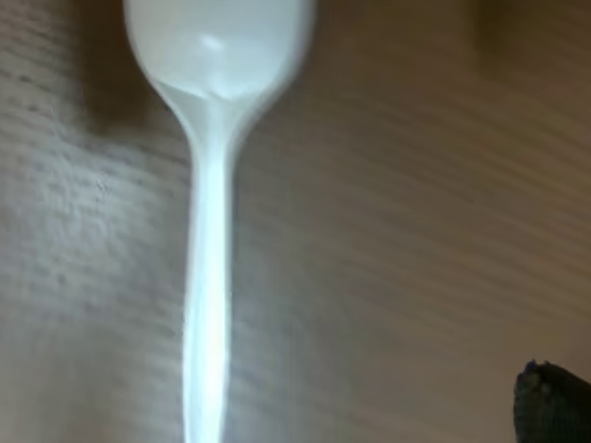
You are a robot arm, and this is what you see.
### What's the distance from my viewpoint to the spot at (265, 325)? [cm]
16.4 centimetres.

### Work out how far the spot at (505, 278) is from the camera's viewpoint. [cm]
16.5 centimetres.

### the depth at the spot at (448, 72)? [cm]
13.9 centimetres.

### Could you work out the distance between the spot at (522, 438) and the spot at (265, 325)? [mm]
78 millimetres.

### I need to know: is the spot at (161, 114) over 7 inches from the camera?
No.

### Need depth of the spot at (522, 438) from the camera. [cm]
10.0 centimetres.

